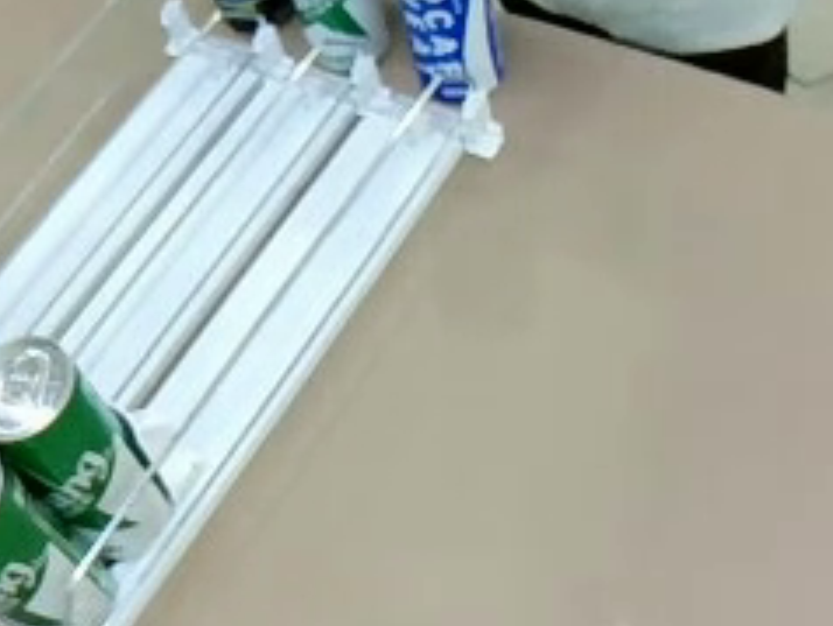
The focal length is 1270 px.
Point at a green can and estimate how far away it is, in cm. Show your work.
Pixel: (29, 400)
Edge pixels: (32, 483), (111, 408)
Size in the image = √((111 − 32)² + (483 − 408)²) = 109 px
True size ≈ 4.8 cm
Distance from the camera = focal length × true size / size in the image = 1270 × 4.8 / 109 = 55.9 cm
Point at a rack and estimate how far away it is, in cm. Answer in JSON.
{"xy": [190, 257], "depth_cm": 71.9}
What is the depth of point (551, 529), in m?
0.58
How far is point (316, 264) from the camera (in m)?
0.69
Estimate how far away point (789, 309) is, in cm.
60.6
